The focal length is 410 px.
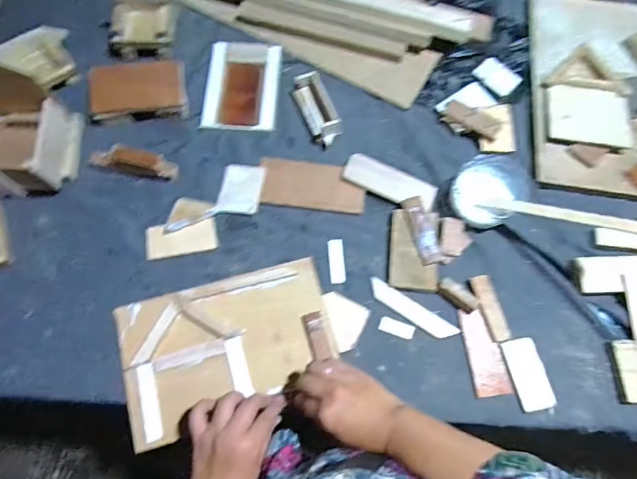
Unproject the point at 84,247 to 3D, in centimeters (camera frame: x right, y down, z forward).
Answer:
(-31.6, 1.1, 55.3)

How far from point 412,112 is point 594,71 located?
299 mm

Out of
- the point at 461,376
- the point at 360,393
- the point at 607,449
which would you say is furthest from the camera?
the point at 607,449

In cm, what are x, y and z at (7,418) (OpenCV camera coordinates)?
(-87.5, 50.2, 115.1)

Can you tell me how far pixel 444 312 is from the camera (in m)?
0.523

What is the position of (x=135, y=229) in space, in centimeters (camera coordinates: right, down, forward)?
(-24.6, -1.4, 54.8)

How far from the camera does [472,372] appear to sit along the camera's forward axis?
50.2 centimetres

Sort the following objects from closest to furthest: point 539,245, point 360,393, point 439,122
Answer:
point 360,393
point 539,245
point 439,122

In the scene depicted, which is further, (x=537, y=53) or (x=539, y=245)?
(x=537, y=53)

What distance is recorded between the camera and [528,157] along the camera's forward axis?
1.984 feet

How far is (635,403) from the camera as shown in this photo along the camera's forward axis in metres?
0.493

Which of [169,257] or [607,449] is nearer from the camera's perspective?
[169,257]

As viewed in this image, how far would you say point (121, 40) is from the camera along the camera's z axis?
0.629 m

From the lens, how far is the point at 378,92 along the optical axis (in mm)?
637

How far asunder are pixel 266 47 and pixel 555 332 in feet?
1.933

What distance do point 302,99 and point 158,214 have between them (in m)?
0.270

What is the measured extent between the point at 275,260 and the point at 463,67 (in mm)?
428

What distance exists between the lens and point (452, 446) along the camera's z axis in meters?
0.364

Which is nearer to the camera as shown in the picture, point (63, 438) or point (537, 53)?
point (537, 53)

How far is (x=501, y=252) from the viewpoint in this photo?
561 millimetres

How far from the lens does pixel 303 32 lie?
67.0 cm

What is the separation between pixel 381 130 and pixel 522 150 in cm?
21.1

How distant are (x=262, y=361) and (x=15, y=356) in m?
0.300
